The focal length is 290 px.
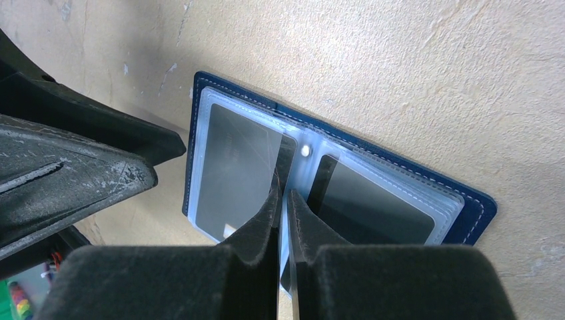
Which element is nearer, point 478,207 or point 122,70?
point 478,207

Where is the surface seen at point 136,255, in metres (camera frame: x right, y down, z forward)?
(-0.018, 0.010, 0.033)

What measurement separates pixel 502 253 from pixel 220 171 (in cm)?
14.1

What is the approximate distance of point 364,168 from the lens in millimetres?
126

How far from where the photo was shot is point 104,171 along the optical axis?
0.385 ft

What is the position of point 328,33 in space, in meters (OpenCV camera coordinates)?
(0.017, -0.056, 0.123)

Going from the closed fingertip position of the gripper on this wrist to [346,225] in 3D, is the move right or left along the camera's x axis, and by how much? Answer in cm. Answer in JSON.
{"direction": "right", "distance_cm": 2.9}

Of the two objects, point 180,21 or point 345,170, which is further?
point 180,21

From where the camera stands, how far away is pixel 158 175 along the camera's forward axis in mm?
222

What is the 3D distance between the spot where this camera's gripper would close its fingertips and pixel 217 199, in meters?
0.053

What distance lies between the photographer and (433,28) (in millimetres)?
102

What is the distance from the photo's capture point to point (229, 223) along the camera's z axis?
7.06 inches

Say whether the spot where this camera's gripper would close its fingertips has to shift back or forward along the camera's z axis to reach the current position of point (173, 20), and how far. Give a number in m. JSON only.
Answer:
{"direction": "forward", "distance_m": 0.020}

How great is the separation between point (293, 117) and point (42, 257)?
408mm

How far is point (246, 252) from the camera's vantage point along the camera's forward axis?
72 mm

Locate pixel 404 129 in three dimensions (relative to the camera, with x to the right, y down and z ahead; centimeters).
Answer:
(4.7, -1.4, 11.6)

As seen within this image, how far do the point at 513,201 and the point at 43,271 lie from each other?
60.0 cm

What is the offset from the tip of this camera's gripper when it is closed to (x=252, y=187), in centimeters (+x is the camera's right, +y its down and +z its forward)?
(-1.8, -0.3, 1.3)

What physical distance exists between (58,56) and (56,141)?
0.690 ft

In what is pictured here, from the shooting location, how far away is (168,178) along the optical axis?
0.707 feet

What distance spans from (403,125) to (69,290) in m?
0.114

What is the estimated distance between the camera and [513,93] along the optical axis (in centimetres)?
9.5

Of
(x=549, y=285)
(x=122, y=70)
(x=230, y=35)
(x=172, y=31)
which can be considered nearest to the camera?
(x=549, y=285)

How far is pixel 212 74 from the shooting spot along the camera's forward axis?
0.539ft

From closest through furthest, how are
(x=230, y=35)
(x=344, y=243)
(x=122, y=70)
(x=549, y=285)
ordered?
(x=344, y=243)
(x=549, y=285)
(x=230, y=35)
(x=122, y=70)

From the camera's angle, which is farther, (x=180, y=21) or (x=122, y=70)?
(x=122, y=70)

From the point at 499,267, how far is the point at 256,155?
0.386ft
